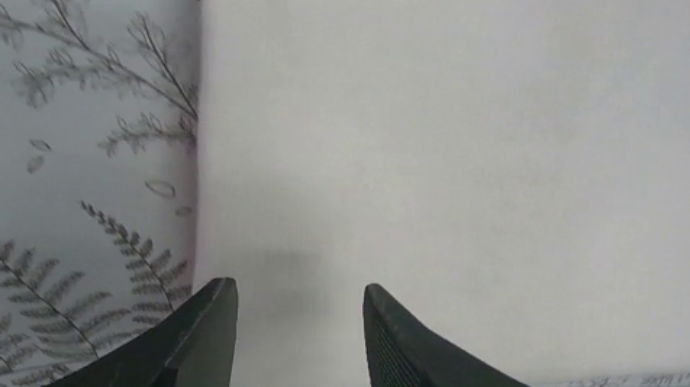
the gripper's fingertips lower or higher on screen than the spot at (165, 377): higher
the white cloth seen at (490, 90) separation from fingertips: 8 centimetres
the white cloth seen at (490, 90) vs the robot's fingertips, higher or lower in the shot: higher
